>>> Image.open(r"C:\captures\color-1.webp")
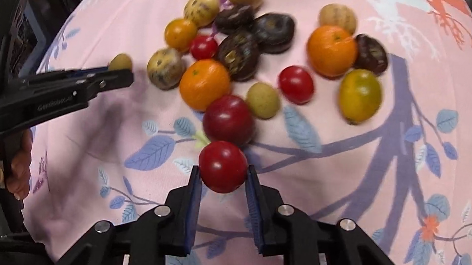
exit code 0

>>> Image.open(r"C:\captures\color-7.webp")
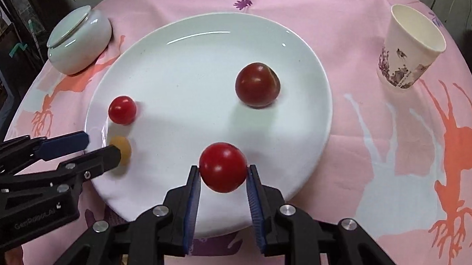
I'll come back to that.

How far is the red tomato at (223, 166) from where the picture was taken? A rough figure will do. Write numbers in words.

One hundred eleven millimetres.

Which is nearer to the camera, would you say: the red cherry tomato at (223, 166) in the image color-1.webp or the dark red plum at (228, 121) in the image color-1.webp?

The red cherry tomato.

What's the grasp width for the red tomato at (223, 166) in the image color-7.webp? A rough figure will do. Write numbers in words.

Twenty-seven millimetres.

